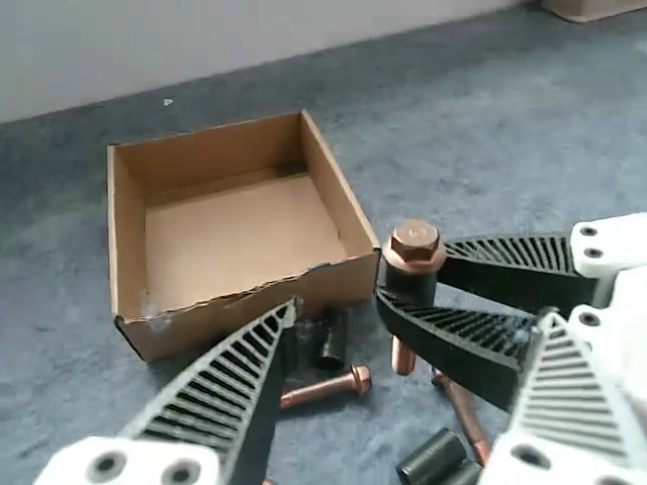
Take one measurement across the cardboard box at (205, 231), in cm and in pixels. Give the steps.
True size ≈ 15.0 cm
Opposite edges: (110, 258), (351, 192)
Size in the image = √((351 - 110)² + (258 - 192)²) = 250 px
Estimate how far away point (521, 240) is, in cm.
16.0
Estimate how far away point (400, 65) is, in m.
0.486
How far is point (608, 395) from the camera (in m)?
0.086
